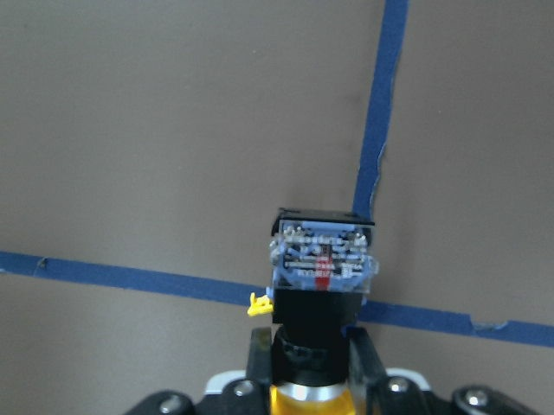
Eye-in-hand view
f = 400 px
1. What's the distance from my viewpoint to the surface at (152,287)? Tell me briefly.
Relative to the camera, the surface at (152,287) sits at a depth of 18.1 centimetres.
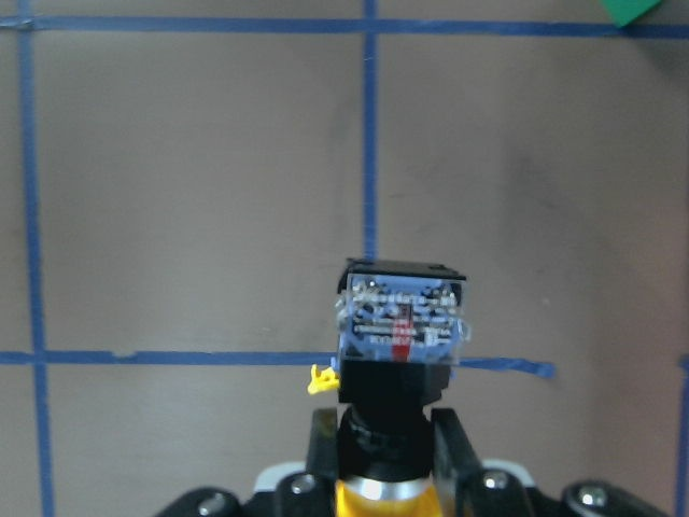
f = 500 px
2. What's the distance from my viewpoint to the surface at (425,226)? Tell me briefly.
Relative to the camera, the surface at (425,226) sits at a depth of 35.8 centimetres.
